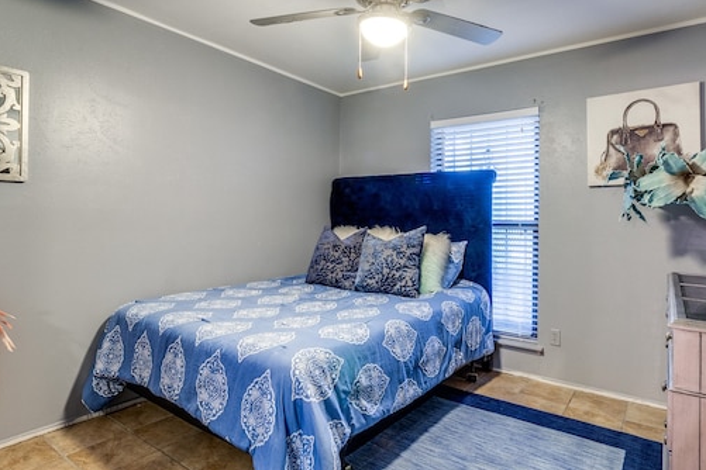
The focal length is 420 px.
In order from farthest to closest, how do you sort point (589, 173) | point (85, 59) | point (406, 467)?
1. point (589, 173)
2. point (85, 59)
3. point (406, 467)

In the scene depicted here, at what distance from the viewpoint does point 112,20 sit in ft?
8.44

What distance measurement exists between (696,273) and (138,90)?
371 centimetres

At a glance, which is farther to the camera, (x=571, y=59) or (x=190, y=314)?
(x=571, y=59)

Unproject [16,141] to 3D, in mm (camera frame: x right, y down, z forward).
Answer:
(-1755, -490, 2211)

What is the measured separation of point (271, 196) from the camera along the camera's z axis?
3.61m

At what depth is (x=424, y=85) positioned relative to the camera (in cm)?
370

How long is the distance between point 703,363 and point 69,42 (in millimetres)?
3254

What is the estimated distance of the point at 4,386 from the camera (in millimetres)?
2224

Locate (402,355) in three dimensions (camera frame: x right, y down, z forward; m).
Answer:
(0.25, 0.61, 2.15)

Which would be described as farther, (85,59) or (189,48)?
(189,48)

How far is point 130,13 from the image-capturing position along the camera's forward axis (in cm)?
265

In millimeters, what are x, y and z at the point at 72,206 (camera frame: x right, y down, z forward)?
(-1612, -168, 2441)

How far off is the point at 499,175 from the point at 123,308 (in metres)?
2.81

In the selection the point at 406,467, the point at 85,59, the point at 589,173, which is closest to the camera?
the point at 406,467

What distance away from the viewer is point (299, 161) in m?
3.87

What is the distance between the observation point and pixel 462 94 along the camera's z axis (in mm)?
3491

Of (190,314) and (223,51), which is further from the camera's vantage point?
(223,51)

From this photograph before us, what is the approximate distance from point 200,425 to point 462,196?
242cm

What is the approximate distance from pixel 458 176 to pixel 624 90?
125cm

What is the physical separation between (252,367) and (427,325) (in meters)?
1.09

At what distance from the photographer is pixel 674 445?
4.24 ft

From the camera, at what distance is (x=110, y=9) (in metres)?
2.56
